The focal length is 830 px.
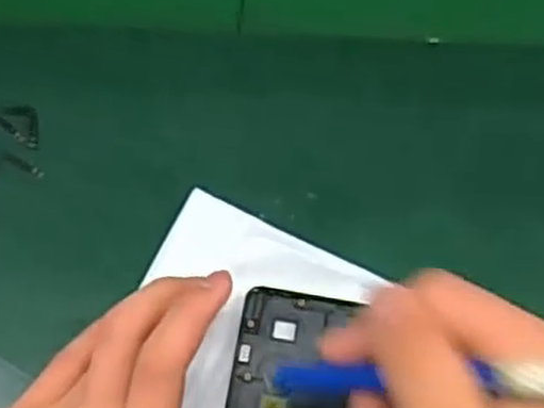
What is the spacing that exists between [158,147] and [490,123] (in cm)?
16.2

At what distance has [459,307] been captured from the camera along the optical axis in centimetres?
24.4

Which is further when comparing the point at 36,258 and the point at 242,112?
the point at 242,112

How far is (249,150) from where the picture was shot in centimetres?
39.5

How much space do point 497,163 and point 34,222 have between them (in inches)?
8.62

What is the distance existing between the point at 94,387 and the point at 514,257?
19.4 centimetres

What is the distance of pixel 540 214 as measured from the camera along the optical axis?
1.284 feet

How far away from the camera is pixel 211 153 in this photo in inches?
15.48

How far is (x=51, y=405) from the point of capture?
0.30 meters

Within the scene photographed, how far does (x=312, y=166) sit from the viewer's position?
0.39 metres

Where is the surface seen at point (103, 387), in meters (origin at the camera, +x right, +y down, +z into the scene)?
(-0.061, 0.066, 0.293)

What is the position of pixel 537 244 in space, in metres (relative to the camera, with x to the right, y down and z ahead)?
(0.118, 0.018, 0.380)

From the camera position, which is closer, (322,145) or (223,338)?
(223,338)

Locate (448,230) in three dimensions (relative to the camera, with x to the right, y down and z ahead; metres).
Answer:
(0.079, 0.012, 0.381)

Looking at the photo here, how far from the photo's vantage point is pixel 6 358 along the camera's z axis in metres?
0.34

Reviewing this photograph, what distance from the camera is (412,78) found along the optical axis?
1.382ft

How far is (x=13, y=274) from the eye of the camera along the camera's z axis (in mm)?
361

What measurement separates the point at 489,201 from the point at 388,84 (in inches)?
2.99

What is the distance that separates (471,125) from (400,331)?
19.7cm

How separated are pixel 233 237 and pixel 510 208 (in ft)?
0.42

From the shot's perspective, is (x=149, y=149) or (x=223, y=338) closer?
(x=223, y=338)
